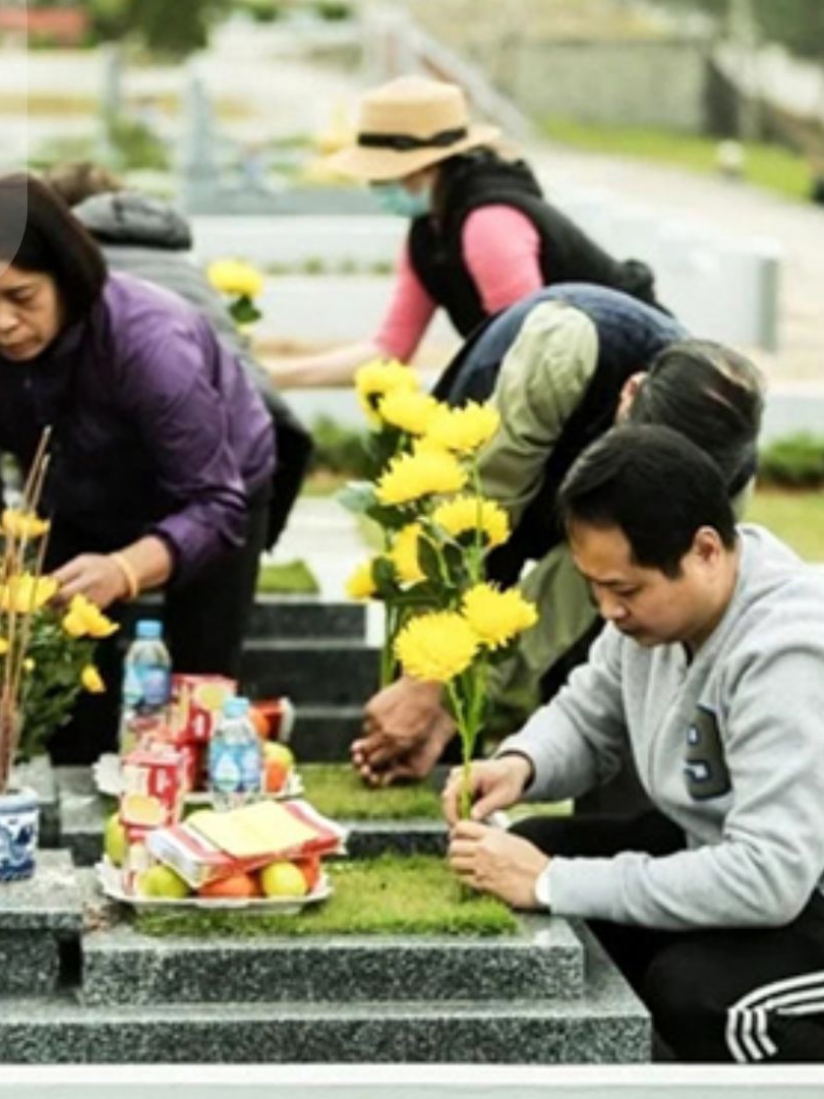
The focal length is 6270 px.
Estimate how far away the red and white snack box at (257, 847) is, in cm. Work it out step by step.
Endpoints: (157, 861), (333, 820)
True span ~ 23.8 cm
Span in the image = sqrt((333 - 157)**2 + (861 - 820)**2) = 181 px
Distance from the camera = focal length * true span / span in the image = 6270 * 23.8 / 181 = 824.5 cm
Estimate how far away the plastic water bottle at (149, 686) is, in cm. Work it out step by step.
Endpoints: (139, 619), (134, 747)
True span ~ 20.4 cm
Span in the image = sqrt((139 - 134)**2 + (747 - 619)**2) = 128 px
Distance from the camera = focal length * true span / span in the image = 6270 * 20.4 / 128 = 999.3 cm
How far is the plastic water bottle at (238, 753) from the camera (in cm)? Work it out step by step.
Endpoints: (232, 695), (232, 808)
True span ~ 16.2 cm
Span in the image = 808 - 695 = 113 px
Distance from the camera = focal length * true span / span in the image = 6270 * 16.2 / 113 = 898.9 cm
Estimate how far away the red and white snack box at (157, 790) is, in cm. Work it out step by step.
Endpoints: (153, 740), (153, 828)
True span ~ 12.4 cm
Span in the image = 828 - 740 = 88 px
Distance from the camera = focal length * true span / span in the image = 6270 * 12.4 / 88 = 883.5 cm
